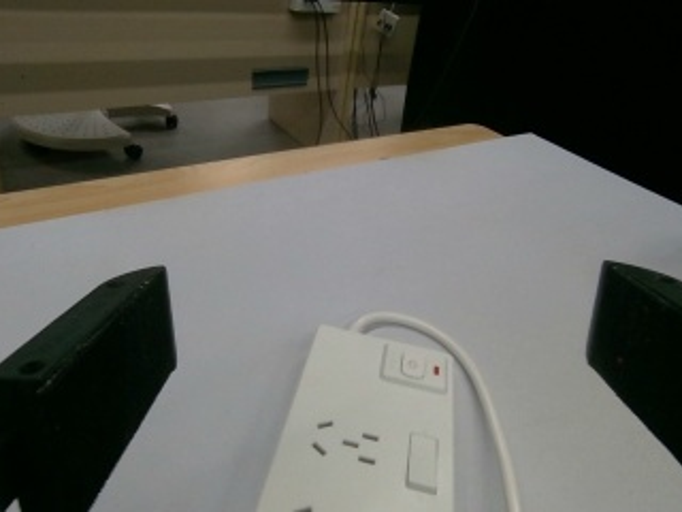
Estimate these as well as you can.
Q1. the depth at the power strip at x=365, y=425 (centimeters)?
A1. Around 23.5cm.

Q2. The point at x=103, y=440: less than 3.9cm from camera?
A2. no

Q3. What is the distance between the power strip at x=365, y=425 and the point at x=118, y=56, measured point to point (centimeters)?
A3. I'd say 134.7cm.

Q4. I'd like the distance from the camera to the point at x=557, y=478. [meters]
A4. Its depth is about 0.252m.

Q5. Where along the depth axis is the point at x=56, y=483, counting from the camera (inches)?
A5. It's roughly 2.4in from the lens.

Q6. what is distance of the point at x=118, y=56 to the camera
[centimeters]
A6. I'd estimate 124.8cm.

